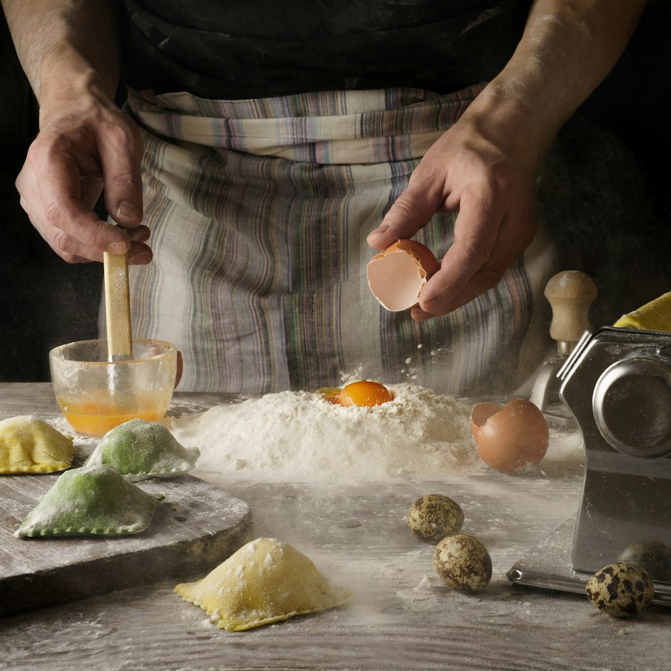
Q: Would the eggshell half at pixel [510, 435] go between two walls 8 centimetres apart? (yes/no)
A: Yes.
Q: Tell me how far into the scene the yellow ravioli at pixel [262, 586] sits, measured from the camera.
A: 66.0 centimetres.
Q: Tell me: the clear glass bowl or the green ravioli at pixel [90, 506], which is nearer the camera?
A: The green ravioli.
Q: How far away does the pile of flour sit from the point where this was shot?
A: 86.6 centimetres.
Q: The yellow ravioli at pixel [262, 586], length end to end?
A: 8.5 centimetres.
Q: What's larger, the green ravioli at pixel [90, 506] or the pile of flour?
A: The pile of flour.
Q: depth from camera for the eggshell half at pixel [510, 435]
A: 83.3 centimetres.
